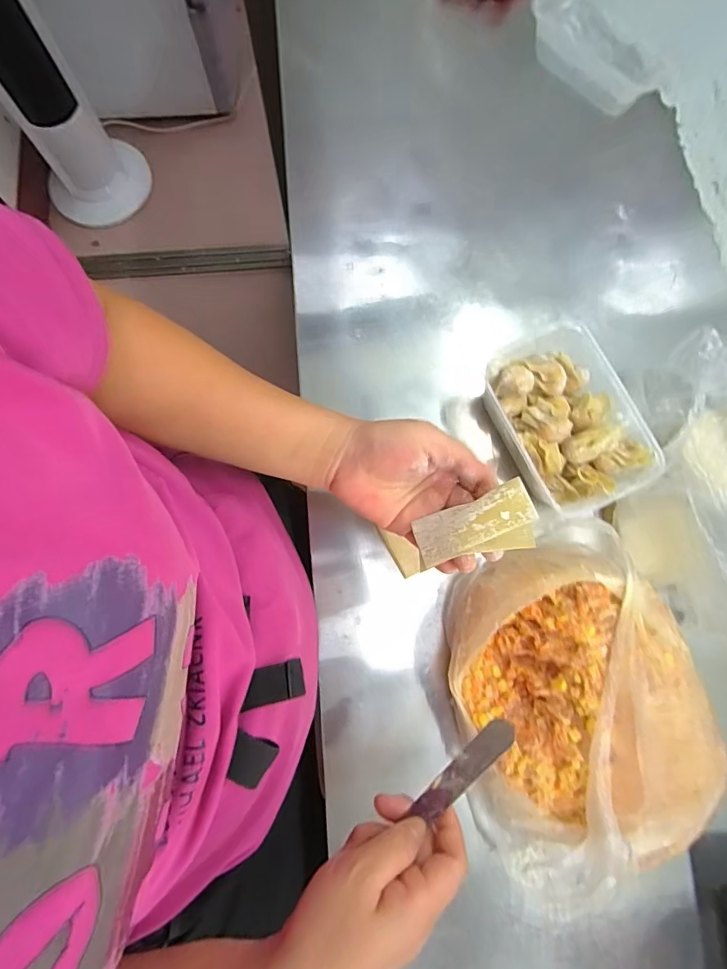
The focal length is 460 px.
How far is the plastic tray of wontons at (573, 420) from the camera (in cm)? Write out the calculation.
Opposite edges: (524, 340), (610, 504)
Real size ≈ 16.9 cm
Size in pixels = √((610 - 524)² + (504 - 340)²) = 185 px
Depth = focal length × real size / size in pixels = 460 × 16.9 / 185 = 42.0 cm
